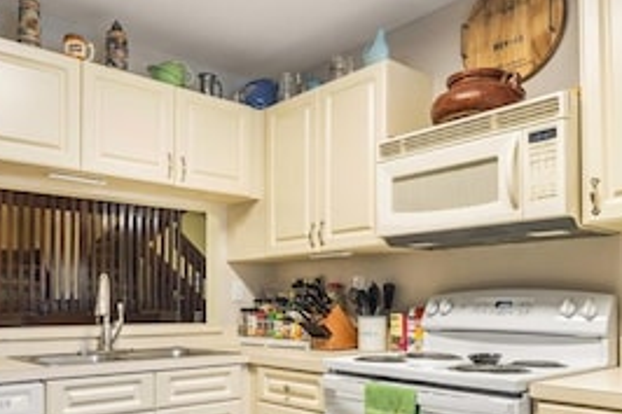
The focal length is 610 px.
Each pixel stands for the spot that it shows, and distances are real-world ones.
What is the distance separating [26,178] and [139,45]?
2.85ft

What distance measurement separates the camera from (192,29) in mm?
2963

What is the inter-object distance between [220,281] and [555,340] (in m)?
1.78

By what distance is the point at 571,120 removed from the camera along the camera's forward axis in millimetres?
1961

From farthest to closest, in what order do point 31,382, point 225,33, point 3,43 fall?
point 225,33, point 3,43, point 31,382

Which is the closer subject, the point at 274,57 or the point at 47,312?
the point at 47,312

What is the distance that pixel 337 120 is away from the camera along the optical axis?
2754mm

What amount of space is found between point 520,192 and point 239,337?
1.78 m

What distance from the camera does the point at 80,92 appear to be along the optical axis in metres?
2.54

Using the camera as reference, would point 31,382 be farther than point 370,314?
No

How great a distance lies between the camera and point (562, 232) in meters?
2.10

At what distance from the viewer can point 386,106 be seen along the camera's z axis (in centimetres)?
258

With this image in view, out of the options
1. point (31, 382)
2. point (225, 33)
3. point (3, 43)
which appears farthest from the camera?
point (225, 33)

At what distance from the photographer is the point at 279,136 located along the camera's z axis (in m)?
3.05

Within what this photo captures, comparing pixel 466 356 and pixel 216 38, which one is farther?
pixel 216 38

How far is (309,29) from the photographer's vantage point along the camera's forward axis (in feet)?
9.83

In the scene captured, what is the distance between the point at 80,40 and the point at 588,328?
2220mm

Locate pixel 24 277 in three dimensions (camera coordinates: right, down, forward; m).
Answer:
(-1.24, 0.32, 2.60)

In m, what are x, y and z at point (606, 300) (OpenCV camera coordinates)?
(0.97, 0.32, 1.98)

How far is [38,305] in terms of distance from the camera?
8.60ft

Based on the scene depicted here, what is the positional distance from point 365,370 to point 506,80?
115 centimetres

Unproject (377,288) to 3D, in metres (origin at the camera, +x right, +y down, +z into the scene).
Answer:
(0.30, 0.39, 2.75)

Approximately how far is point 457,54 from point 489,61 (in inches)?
7.6
